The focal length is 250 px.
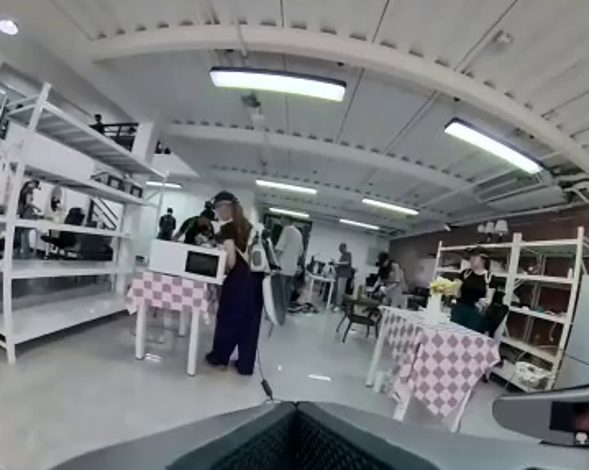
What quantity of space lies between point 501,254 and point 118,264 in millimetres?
5646

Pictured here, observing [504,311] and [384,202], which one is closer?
[504,311]

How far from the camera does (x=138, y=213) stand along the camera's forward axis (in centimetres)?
319.8

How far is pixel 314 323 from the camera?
4140 mm

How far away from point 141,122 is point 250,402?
3.87 meters

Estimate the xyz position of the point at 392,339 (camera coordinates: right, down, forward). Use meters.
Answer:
(0.755, 0.774, 1.677)

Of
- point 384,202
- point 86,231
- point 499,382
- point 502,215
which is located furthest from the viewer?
point 384,202

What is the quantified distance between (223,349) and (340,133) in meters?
3.17

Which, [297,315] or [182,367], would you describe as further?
[297,315]

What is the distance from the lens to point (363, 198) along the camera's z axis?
503.8 cm

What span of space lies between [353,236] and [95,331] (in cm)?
466.6

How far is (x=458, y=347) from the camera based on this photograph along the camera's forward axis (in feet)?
4.28

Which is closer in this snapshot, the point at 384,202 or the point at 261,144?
the point at 261,144

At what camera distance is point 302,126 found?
3.51 metres

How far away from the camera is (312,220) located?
519.3 centimetres

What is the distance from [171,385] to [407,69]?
299.4cm

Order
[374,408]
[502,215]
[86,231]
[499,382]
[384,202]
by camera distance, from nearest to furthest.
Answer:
1. [374,408]
2. [86,231]
3. [499,382]
4. [502,215]
5. [384,202]

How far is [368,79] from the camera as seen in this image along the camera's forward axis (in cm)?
231.7

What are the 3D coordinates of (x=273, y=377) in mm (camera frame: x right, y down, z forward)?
(-186, 1223, 1888)

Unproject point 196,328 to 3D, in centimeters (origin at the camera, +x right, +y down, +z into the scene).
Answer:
(-72.9, 66.9, 164.6)

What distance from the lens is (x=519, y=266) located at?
2976mm

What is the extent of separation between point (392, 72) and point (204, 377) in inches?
112.98

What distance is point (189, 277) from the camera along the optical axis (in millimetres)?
1703
